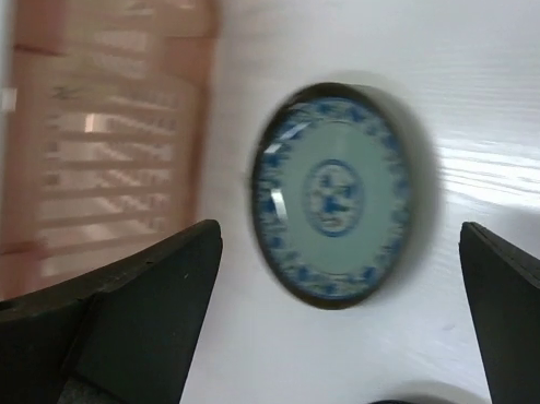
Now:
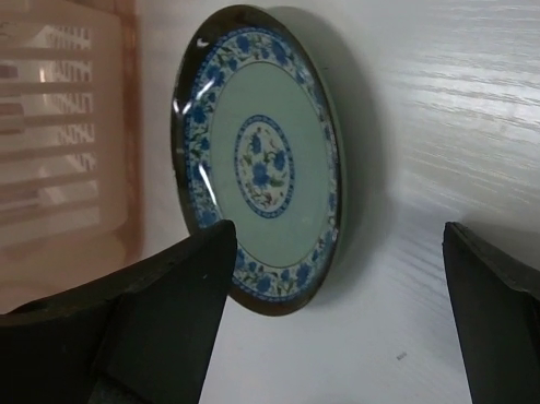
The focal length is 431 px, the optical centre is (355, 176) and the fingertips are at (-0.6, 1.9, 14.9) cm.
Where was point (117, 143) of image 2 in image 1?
[180, 185]
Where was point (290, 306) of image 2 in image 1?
[358, 299]
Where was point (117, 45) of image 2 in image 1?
[193, 108]
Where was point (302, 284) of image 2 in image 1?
[365, 283]
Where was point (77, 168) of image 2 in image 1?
[141, 206]
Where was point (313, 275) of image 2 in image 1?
[376, 276]
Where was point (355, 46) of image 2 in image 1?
[418, 112]
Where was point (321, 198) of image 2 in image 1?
[385, 217]
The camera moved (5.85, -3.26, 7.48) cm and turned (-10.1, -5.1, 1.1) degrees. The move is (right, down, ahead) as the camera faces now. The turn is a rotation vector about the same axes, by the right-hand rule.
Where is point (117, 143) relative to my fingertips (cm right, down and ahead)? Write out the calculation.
Same point in image 1: (180, 185)
Lens distortion: small
With the camera's turn undone = (180, 185) rotated by (10.1, 5.1, -1.1) degrees = (221, 112)
Disparity in x = 221 − 117 = 104 px
Pixels from centre = 221 − 355 = -134 px
Depth = (focal length × move right − pixels from centre × move ahead) / disparity = (431 × 5.85 − (-134) × 7.48) / 104 = (2521.35 − (-1002.32)) / 104 = 3523.67 / 104 = 33.9 cm
Right of the camera ≈ -19.0 cm
Down from the camera ≈ -2.6 cm
From the fingertips = (right, down, depth) − fingertips = (-19.0, -2.6, 33.9) − (-0.6, 1.9, 14.9) = (-18.4, -4.5, 19.0) cm
Between the fingers? no
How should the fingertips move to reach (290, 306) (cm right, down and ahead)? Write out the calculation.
Same point in image 1: (358, 299)
Lens distortion: small
With the camera's turn undone = (358, 299) rotated by (10.1, 5.1, -1.1) degrees = (397, 220)
Disparity in x = 397 − 290 = 107 px
Pixels from centre = 397 − 355 = 42 px
Depth = (focal length × move right − pixels from centre × move ahead) / disparity = (431 × 5.85 − 42 × 7.48) / 107 = (2521.35 − 314.16) / 107 = 2207.19 / 107 = 20.6 cm
Right of the camera = (x − centre x) × depth / focal length = (290 − 355) × 20.6 / 431 = -3.1 cm
Down from the camera = (y − centre y) × depth / focal length = (306 − 176) × 20.6 / 431 = 6.2 cm
From the fingertips = (right, down, depth) − fingertips = (-3.1, 6.2, 20.6) − (-0.6, 1.9, 14.9) = (-2.5, 4.3, 5.7) cm
Between the fingers? no
